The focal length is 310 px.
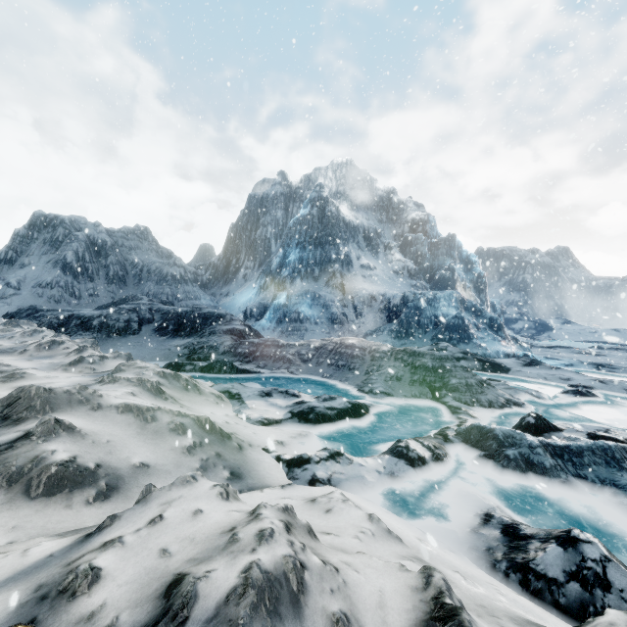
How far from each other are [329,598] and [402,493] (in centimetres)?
388

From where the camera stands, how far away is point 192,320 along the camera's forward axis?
1895cm

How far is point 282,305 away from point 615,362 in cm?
2594

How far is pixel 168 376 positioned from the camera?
341 inches

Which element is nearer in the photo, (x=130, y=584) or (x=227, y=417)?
(x=130, y=584)

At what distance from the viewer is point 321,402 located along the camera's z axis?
8.72 meters

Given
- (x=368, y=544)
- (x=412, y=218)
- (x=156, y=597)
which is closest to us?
(x=156, y=597)

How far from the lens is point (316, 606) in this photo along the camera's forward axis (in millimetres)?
1939

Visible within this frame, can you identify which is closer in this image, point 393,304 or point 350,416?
point 350,416

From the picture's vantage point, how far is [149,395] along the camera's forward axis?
6.71 meters

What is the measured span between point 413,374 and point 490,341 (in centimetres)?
1540

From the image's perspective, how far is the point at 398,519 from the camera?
4.50 metres

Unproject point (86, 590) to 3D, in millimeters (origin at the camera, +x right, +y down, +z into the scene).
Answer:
(-1390, 1696, 1921)

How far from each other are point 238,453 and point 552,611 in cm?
438

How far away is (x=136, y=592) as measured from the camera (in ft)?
6.32

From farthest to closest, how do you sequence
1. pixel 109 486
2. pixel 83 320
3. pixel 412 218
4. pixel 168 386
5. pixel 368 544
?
pixel 412 218
pixel 83 320
pixel 168 386
pixel 109 486
pixel 368 544

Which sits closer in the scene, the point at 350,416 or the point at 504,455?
the point at 504,455

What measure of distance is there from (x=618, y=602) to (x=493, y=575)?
1066 millimetres

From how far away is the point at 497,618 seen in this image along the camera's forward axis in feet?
7.92

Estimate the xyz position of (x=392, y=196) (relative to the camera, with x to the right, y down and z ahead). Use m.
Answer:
(13.14, -19.51, 52.25)

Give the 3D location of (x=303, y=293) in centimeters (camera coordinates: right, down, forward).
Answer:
(-92, -179, 2789)

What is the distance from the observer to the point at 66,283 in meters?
28.4

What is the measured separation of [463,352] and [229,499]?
19239 millimetres
